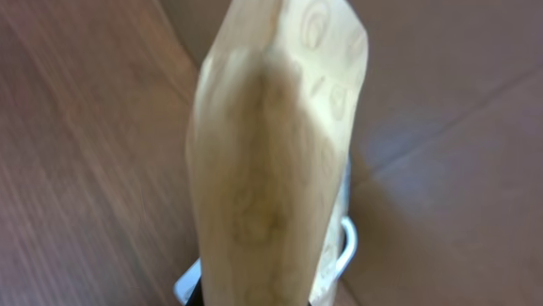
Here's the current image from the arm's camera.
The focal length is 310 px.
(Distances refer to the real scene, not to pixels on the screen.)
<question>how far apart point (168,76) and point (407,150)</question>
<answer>~28 centimetres</answer>
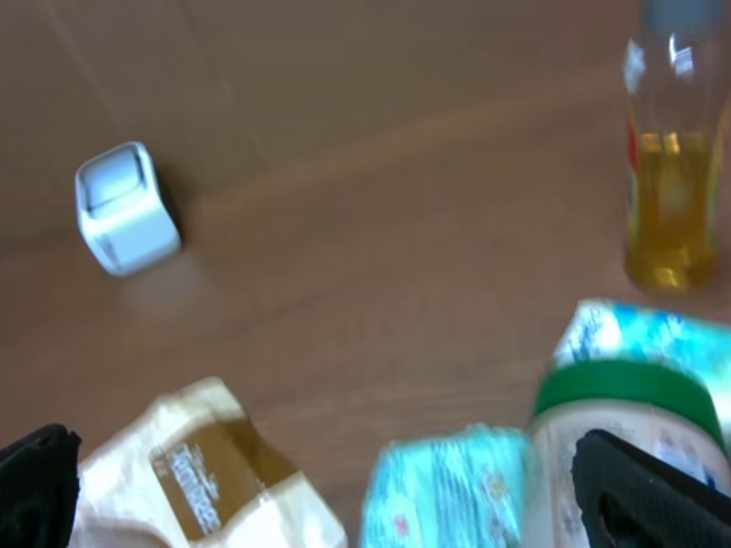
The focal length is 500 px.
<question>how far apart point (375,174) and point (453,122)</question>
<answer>~11 centimetres</answer>
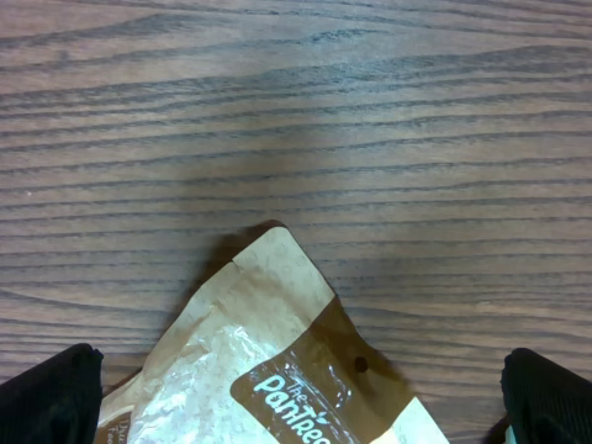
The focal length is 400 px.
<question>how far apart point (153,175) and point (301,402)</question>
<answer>~12 centimetres</answer>
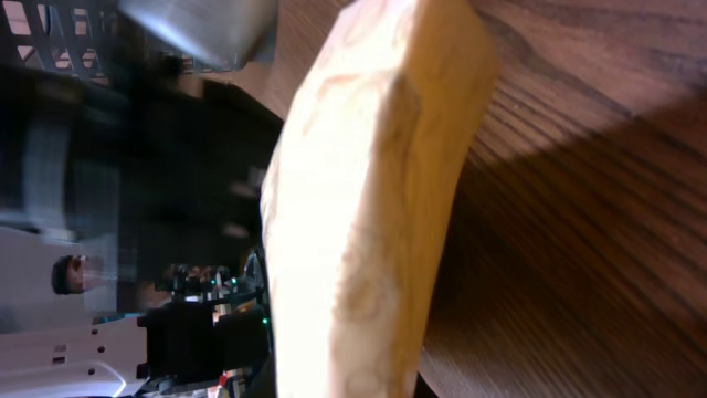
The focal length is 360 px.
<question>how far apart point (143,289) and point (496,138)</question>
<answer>~14 centimetres</answer>
